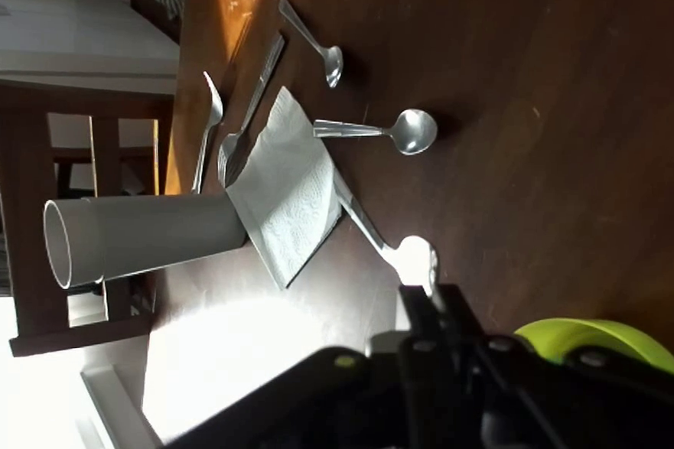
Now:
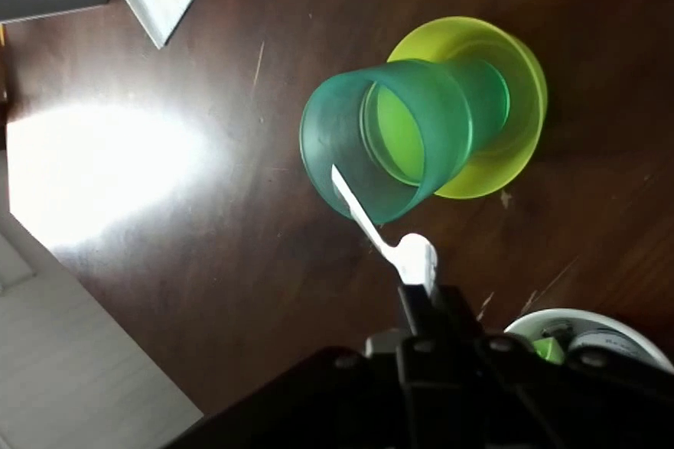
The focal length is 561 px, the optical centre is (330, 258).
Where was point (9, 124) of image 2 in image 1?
[153, 332]
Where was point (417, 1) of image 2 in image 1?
[532, 284]
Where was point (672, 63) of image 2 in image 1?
out of view
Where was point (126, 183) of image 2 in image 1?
hidden
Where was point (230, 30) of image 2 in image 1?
[345, 284]
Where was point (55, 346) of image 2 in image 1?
out of view
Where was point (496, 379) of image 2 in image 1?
on the gripper
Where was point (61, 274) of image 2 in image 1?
out of view
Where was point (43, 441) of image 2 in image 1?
out of view
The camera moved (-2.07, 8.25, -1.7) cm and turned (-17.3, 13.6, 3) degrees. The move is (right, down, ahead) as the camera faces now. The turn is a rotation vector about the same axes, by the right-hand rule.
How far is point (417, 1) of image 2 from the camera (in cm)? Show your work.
In image 1: (532, 284)
Lens distortion: small
Corrected for the turn = (532, 284) rotated by (17.3, -13.6, -3) degrees = (391, 107)
Shift in y = 107 − 1 = 106 px
Pixels from centre = 107 − 258 = -151 px
Depth = (focal length × move down − pixels from centre × move ahead) / shift = (561 × 8.25 − (-151) × (-1.7)) / 106 = (4628.25 − 256.7) / 106 = 4371.55 / 106 = 41.2 cm
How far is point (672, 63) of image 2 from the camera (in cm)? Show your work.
In image 1: out of view, so can't triangulate
Depth by eye ≈ 33.7 cm
